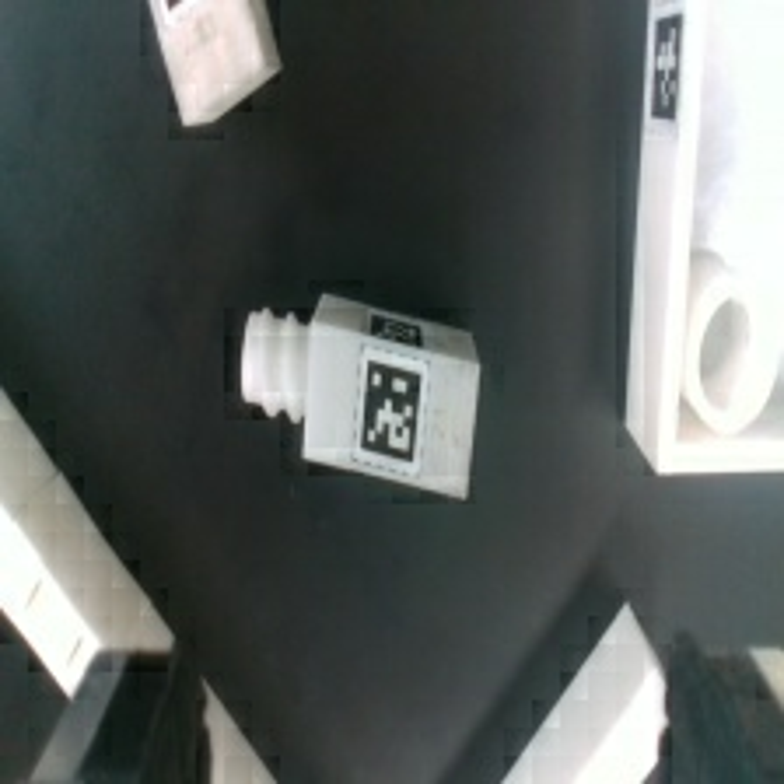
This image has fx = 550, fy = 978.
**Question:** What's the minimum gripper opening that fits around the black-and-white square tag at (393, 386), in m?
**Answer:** Around 0.023 m across.

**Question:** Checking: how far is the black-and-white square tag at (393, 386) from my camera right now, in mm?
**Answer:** 201 mm from the camera.

